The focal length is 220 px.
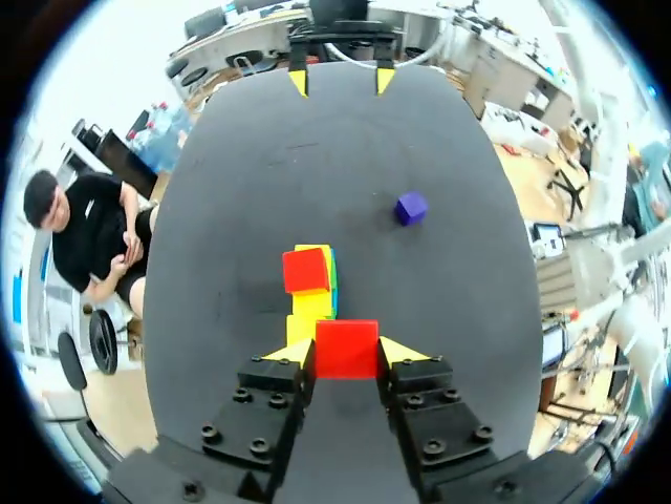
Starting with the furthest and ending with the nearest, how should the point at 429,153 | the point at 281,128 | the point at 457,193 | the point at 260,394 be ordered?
1. the point at 281,128
2. the point at 429,153
3. the point at 457,193
4. the point at 260,394

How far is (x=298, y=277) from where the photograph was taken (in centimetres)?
15.6

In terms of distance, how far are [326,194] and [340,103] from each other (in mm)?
239

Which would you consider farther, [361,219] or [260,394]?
[361,219]

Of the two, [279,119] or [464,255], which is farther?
[279,119]

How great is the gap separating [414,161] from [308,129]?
7.84 inches

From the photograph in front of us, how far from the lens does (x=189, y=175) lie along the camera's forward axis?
33.9cm

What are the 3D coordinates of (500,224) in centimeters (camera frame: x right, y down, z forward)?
(25.5, -5.3, 29.5)

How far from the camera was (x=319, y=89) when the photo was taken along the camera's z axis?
0.399 m

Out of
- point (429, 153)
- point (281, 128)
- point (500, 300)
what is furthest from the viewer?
point (281, 128)

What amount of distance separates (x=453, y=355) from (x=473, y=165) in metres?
0.321

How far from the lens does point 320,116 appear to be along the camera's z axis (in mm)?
367

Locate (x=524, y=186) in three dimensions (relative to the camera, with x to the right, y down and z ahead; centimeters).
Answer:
(138.8, -54.4, 122.6)

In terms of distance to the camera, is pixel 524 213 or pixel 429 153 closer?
pixel 429 153

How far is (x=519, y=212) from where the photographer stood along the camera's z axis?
30.1 centimetres

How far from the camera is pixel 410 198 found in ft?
0.895

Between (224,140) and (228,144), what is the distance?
22 mm

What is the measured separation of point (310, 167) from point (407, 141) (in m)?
0.177

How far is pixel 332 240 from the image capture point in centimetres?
29.1

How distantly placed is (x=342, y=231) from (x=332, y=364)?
0.715 feet

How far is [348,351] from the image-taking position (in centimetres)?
9.4

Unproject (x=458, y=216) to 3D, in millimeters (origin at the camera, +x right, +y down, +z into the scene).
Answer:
(171, -60, 299)

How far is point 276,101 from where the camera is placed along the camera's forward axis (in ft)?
1.286
